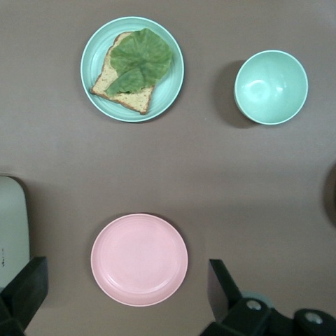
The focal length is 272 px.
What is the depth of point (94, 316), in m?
0.589
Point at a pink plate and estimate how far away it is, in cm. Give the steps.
Pixel: (139, 259)
Opposite edges: (90, 260), (187, 260)
Span in the image = 187 - 90 = 97 px
Physical span ~ 20.1 cm
Distance from the camera = focal length * physical span / span in the image = 272 * 20.1 / 97 = 56.4 cm
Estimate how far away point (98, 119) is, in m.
0.551
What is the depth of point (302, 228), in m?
0.569
